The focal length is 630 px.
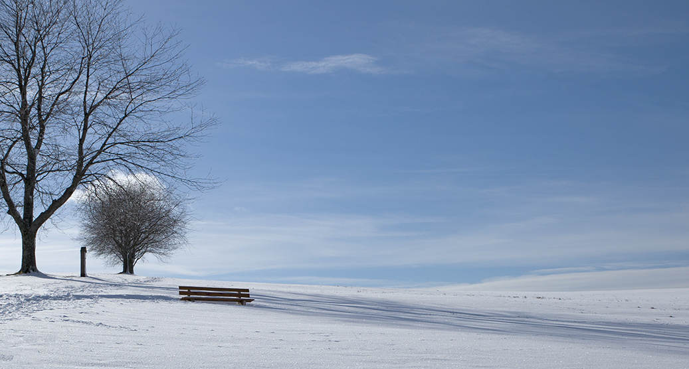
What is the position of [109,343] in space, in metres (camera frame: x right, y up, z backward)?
(-2.54, -1.71, -6.57)

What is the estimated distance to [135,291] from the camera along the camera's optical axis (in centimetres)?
1539

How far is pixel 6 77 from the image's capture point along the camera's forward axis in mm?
21767

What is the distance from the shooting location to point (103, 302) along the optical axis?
1181 cm

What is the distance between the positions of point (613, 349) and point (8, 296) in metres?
10.3

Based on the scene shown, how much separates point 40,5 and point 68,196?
7.04 meters

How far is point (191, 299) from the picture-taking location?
14.0 meters

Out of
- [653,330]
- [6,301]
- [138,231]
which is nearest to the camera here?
[6,301]

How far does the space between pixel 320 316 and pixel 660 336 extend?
571 cm

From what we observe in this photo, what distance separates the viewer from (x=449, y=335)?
9420mm

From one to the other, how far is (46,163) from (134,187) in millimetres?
12815

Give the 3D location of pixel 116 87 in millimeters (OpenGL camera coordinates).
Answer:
(-8434, 3552, -22556)

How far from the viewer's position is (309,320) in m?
11.0

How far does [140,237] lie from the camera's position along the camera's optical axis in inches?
1469

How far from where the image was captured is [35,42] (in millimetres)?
21947

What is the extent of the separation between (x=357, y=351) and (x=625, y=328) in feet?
24.9

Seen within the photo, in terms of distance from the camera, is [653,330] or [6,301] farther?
[653,330]

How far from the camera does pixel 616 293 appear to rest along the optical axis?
2629 cm

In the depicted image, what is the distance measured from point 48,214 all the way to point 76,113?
379 cm

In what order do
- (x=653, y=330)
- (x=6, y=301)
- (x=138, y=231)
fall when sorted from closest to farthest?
1. (x=6, y=301)
2. (x=653, y=330)
3. (x=138, y=231)

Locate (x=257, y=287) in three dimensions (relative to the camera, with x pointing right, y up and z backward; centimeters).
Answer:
(-286, -330, -2016)

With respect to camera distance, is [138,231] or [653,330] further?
[138,231]
